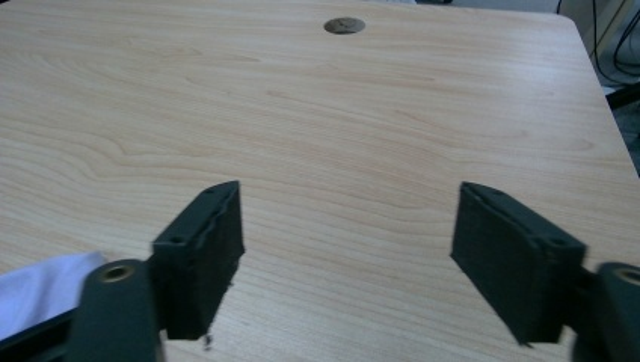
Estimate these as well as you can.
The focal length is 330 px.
Q1. Pixel (557, 79) is how far from the camera?
A: 28.6 cm B: 19.2 cm
A1. A

Q2. I'd like the distance from the camera to the small dark round grommet at (344, 26).
A: 38.4 cm B: 21.1 cm
A2. A

Q3. Please report the distance between the lens and pixel (548, 64).
A: 244.6 cm B: 30.4 cm C: 60.9 cm D: 122.0 cm
A3. B

Q4. Depth of pixel (486, 220) from the viewer?
A: 8.1 cm B: 4.5 cm C: 2.5 cm
A4. A

